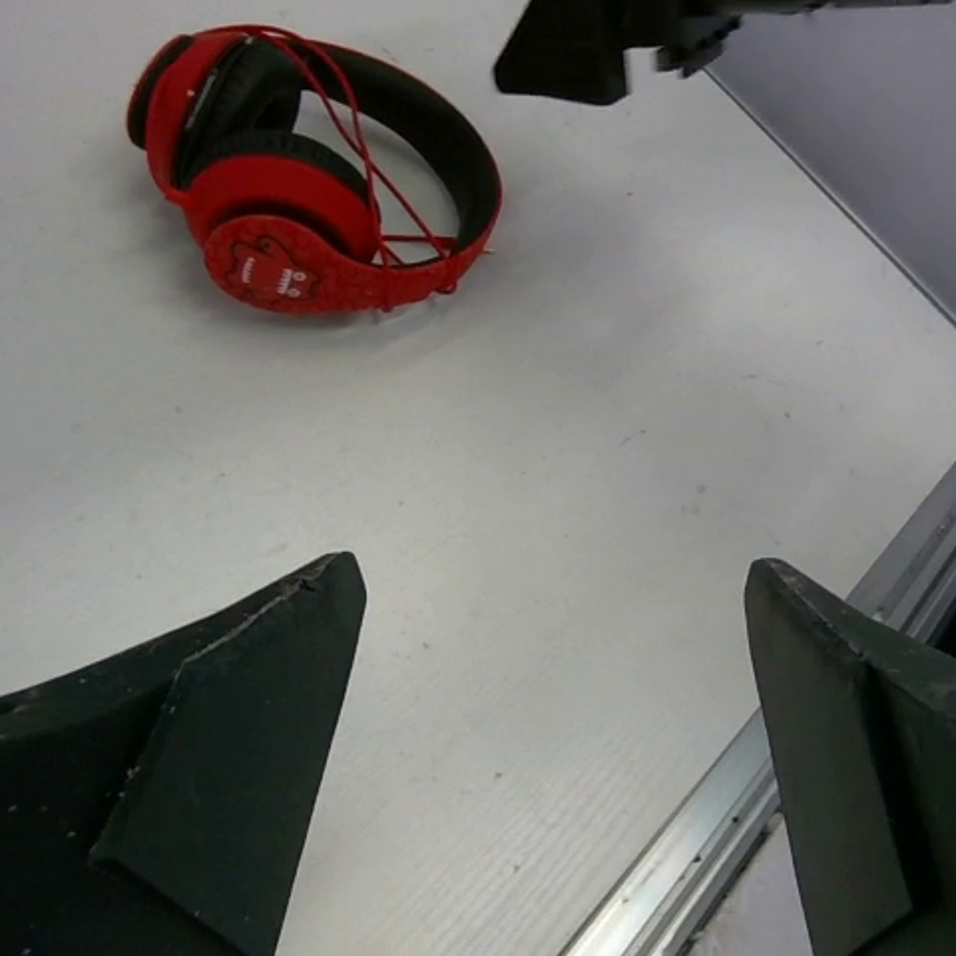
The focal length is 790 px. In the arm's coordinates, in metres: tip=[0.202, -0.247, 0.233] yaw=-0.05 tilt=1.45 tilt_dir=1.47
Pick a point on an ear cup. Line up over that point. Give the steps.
Ear cup: pixel (259, 170)
Spot straight below the gripper: (358, 780)
Error right in the image ~ -0.094 m
Error up in the image ~ 0.230 m
Image right, in the arm's axes = (cos(yaw), sin(yaw)) = (cos(-0.05), sin(-0.05)) = (0.999, -0.050)
Image up, in the arm's axes = (-sin(yaw), cos(yaw)) = (0.050, 0.999)
Move = error right * image right + error up * image up = -0.094 * (0.999, -0.050) + 0.230 * (0.050, 0.999) = (-0.082, 0.234) m
Goal = tip + move = (0.202, -0.247) + (-0.082, 0.234) = (0.120, -0.013) m
Length of the move = sqrt((-0.082)**2 + 0.234**2) = 0.248 m
Already lined up (within 0.02 m)? 0.248 >= 0.02, so no
